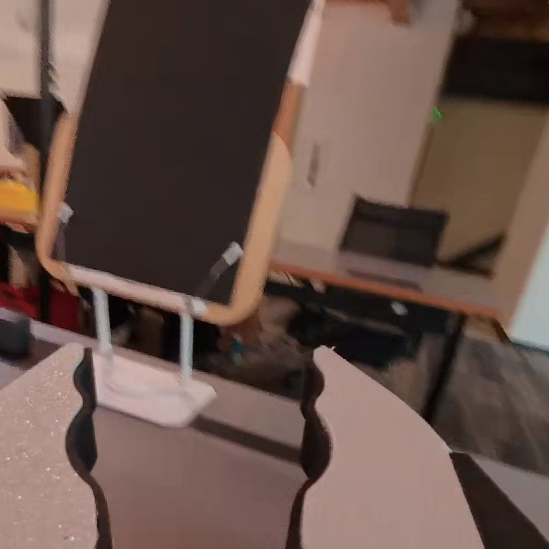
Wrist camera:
Input: depth from camera for the dark chair seen at 392,230
Use millimetres. Answer in a sentence.
Output: Its depth is about 2666mm.
Input: Find the real distance, not the image one, between the dark chair seen at 392,230 and the surface at 58,142. Use millimetres. Tell me briefly.
Output: Looks like 2101mm.
Input: From the camera, how far is the surface at 254,159, in millimetres? Tell me briefly.
Output: About 664mm from the camera.
Input: What distance is there between the surface at 254,159 and the surface at 298,478, in millimetres? Answer in a sentence.
Output: My estimate is 387mm.
Input: Let me know the depth of the surface at 58,142. Use millimetres. Tell me briefly.
Output: 737mm or so.
